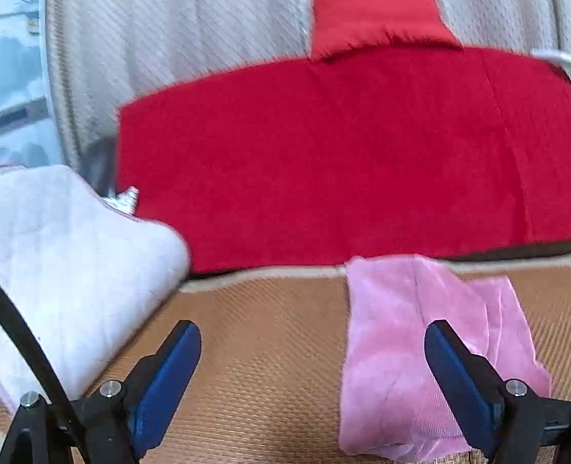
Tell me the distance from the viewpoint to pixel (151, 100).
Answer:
I'd say 782 mm.
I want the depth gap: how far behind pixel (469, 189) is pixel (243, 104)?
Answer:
About 133 mm further away.
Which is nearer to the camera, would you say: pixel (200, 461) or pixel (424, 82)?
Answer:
Pixel (200, 461) is nearer.
